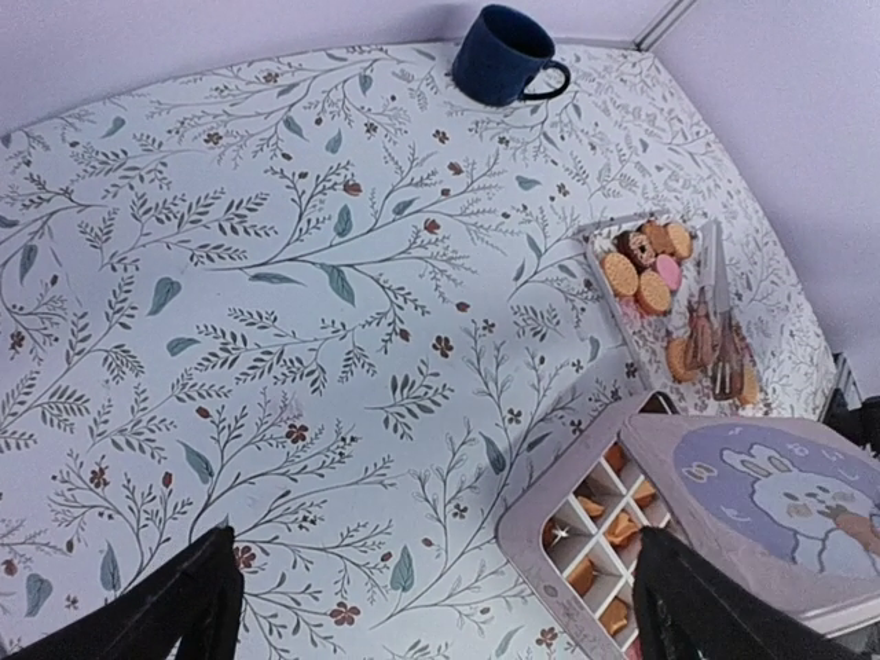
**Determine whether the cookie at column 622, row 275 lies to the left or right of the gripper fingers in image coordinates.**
right

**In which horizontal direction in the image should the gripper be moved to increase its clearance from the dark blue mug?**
left

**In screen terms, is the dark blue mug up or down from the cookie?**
up

